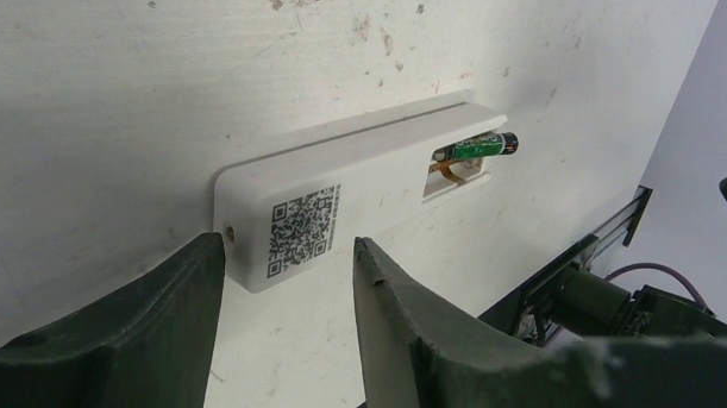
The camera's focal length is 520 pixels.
- Gripper fingertips — closer to the QR code or the black-and-green battery at (495,143)? Reply in plain English.
- Closest is the QR code.
